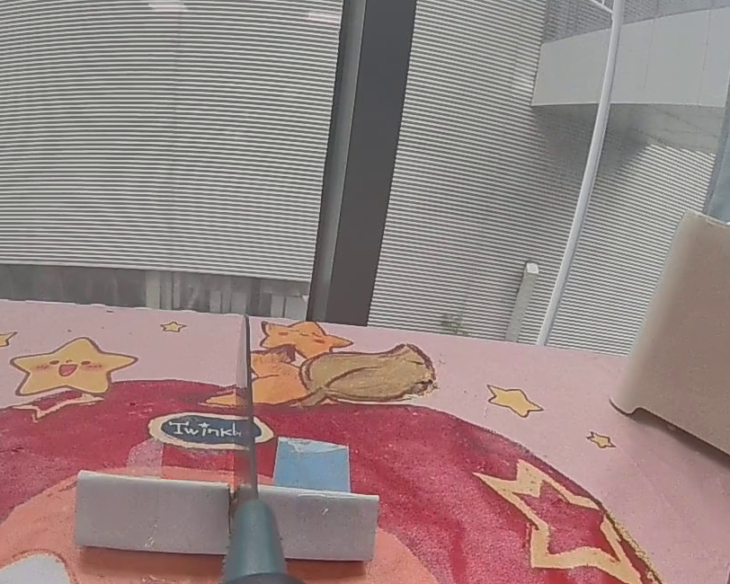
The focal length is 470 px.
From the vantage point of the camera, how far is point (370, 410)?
28.8 cm

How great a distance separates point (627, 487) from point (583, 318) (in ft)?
2.449

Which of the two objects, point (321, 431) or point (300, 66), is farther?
point (300, 66)

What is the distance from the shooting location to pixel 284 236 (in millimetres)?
805

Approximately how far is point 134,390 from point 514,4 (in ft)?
2.647

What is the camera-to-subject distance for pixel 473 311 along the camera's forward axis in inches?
34.85

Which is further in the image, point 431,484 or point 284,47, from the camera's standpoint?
point 284,47

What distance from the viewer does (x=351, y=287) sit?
2.252 feet

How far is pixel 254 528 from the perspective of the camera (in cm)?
8.6

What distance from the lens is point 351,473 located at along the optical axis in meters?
0.226

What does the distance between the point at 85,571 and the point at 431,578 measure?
137 millimetres

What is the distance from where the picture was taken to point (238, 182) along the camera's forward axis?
76.4cm

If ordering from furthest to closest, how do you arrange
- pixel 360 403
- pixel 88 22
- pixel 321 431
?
pixel 88 22 → pixel 360 403 → pixel 321 431

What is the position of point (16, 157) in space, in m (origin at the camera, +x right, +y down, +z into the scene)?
(-0.582, -0.260, 0.670)

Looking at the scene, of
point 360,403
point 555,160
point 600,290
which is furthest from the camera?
point 600,290

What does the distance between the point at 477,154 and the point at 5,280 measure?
34.63 inches

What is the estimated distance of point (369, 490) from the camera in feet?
0.710

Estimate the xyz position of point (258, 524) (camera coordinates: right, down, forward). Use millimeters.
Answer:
(-21, 48, 88)

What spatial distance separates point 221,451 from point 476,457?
0.472 ft

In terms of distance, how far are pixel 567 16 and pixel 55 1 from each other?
82.9 centimetres

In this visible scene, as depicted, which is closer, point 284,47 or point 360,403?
point 360,403

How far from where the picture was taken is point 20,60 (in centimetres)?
62.2

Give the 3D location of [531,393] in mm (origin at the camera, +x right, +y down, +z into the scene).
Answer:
(130, 74, 356)
